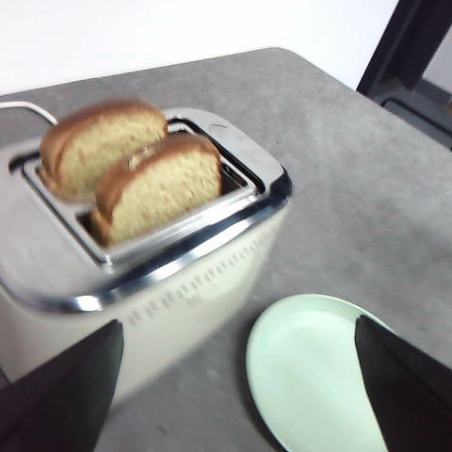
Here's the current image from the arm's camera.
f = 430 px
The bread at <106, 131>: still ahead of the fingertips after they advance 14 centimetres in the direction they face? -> Yes
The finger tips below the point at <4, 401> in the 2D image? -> No.
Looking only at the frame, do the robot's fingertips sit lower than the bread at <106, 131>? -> Yes.
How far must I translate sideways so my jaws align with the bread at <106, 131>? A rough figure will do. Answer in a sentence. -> It comes to 10 centimetres to the left.
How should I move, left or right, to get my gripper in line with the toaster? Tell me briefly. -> Left, that's it.
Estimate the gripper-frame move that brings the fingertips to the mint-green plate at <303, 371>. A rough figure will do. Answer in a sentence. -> It's 7 centimetres to the right, 24 centimetres down and 27 centimetres forward.
